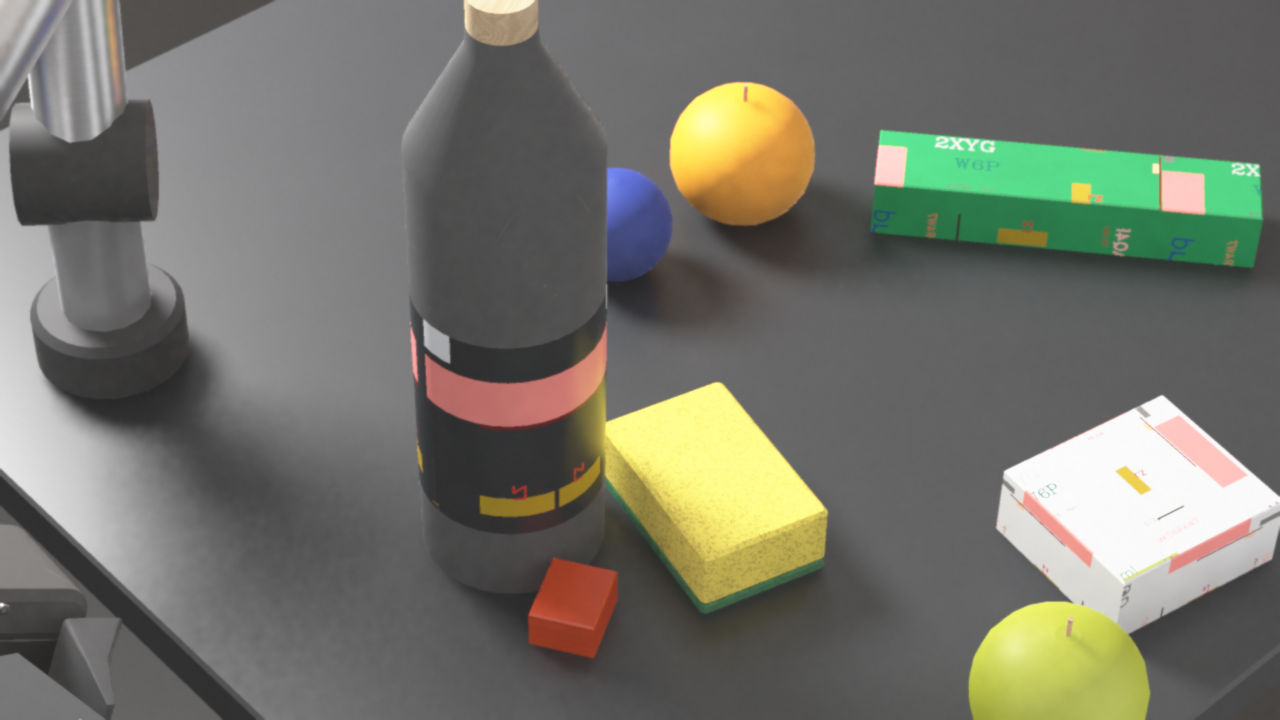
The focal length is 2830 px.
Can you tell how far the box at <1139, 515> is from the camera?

4.3 feet

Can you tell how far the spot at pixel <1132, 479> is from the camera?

4.4 feet

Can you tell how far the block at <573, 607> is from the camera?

4.3 feet

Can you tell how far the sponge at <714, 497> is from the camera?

4.3 feet

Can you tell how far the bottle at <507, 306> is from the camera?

4.0 feet

